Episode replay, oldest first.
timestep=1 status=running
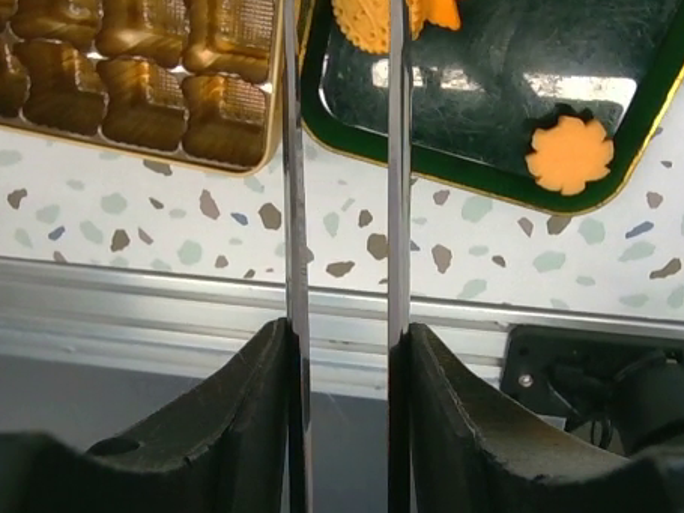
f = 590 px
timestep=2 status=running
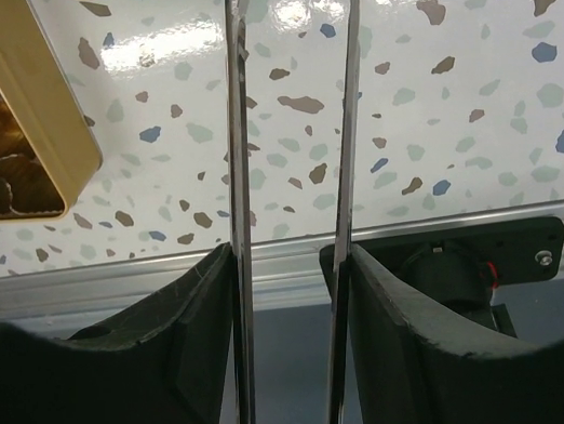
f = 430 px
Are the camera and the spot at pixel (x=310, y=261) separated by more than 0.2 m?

yep

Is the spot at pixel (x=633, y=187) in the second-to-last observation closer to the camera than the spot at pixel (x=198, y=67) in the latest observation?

nope

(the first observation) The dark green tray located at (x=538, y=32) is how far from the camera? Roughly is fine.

0.30 m

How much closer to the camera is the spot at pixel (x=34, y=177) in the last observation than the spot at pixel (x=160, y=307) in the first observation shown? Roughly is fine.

0.11 m

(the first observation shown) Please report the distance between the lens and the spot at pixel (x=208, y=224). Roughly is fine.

0.39 m

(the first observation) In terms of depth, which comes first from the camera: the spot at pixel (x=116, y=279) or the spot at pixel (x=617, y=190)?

the spot at pixel (x=617, y=190)

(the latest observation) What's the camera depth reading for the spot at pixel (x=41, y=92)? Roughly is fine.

0.27 m

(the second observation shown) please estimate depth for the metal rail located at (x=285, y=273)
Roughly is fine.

0.40 m

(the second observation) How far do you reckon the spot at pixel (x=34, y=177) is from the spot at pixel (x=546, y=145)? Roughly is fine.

0.37 m

